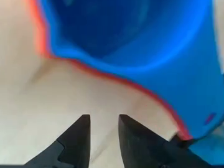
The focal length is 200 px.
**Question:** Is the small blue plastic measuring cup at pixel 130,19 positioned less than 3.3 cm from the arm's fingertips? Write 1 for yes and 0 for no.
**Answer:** 0

